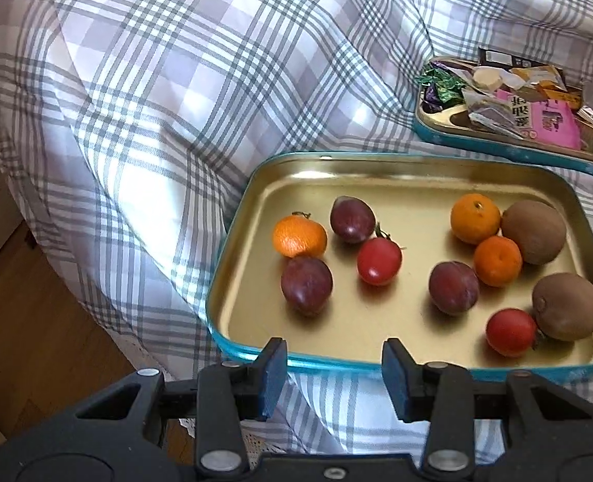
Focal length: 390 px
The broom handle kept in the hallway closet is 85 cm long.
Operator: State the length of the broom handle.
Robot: 85 cm
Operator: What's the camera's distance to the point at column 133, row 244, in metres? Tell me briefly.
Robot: 0.303 m.
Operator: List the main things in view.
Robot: Trays, assorted fruit, tomatoes, wrapped snacks, cloth, black gripper
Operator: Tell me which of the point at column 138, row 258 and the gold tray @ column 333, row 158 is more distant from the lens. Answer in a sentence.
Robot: I'd go with the gold tray @ column 333, row 158.
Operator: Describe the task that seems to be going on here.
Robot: A robot gripper seems to be about to pick up or sort fruit from a tray.
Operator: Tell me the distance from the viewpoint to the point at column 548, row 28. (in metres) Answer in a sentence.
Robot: It's about 0.413 m away.
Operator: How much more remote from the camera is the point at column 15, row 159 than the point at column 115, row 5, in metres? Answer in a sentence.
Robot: It's 0.069 m farther away.
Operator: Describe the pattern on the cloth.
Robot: The cloth has a plaid pattern of crossing dark and pale lines on white.
